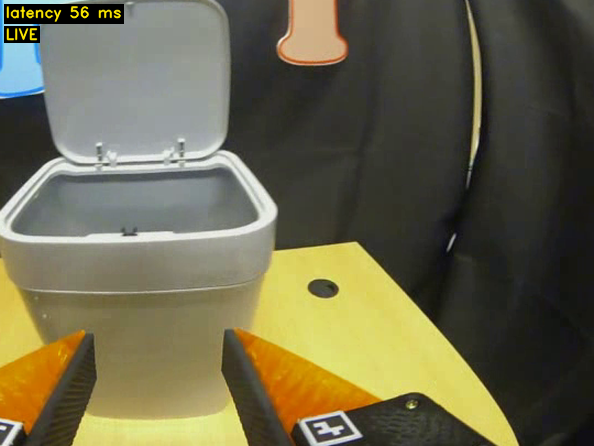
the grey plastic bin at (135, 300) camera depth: 21.4 centimetres
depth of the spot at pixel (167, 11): 24.8 centimetres
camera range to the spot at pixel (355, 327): 51.8 centimetres
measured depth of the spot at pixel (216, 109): 32.6 centimetres
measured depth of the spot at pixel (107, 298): 20.7 centimetres
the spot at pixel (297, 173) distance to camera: 64.0 centimetres
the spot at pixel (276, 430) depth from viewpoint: 8.3 centimetres
